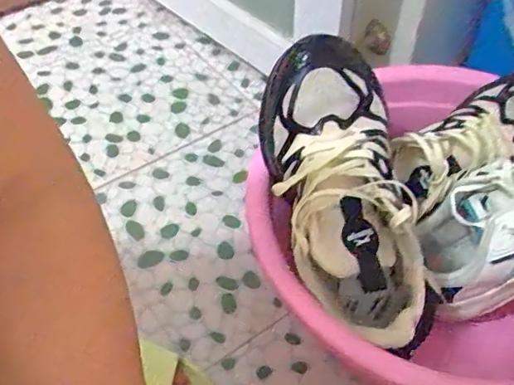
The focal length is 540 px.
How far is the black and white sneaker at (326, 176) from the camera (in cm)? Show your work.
Opposite edges: (306, 35), (404, 358)
Real span across the view: about 29.5 cm
Span in the image = sqrt((404 - 306)^2 + (358 - 35)^2) = 338 px
Distance from the camera = focal length * real span / span in the image = 540 * 29.5 / 338 = 47.1 cm
